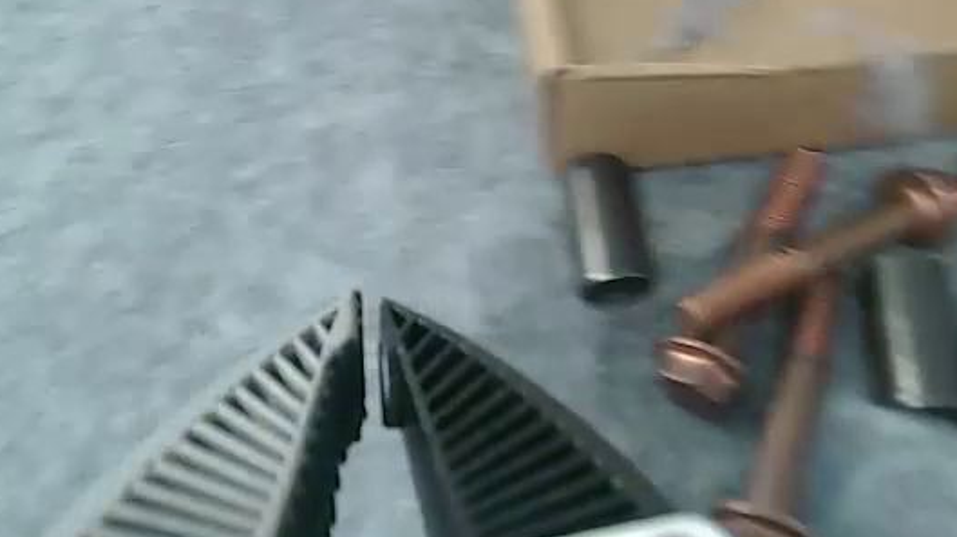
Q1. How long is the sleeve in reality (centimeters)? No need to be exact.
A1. 3

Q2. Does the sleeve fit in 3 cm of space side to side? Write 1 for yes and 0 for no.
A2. 1

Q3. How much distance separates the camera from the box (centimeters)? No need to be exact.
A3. 19

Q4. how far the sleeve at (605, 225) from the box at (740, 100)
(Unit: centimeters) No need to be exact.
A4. 4

